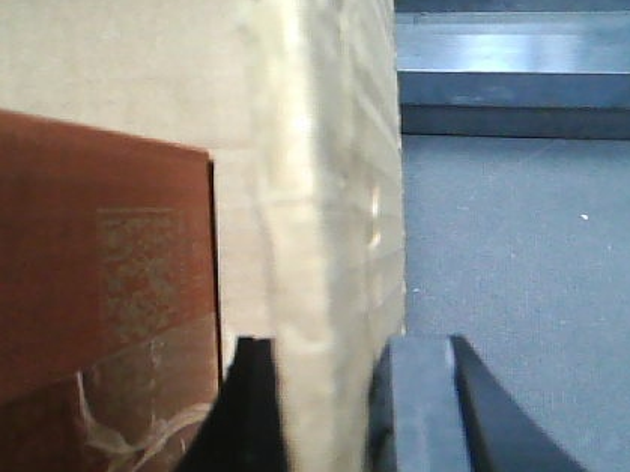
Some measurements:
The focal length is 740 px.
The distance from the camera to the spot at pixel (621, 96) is 25.8 in.
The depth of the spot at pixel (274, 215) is 3.0 in.
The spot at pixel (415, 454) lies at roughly 3.3 in from the camera.
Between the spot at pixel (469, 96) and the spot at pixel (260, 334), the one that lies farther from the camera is the spot at pixel (469, 96).
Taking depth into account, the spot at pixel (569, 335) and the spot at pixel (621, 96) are 9.2 in apart.
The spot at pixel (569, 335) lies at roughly 22.3 in from the camera.
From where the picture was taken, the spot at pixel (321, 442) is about 3.1 in away.
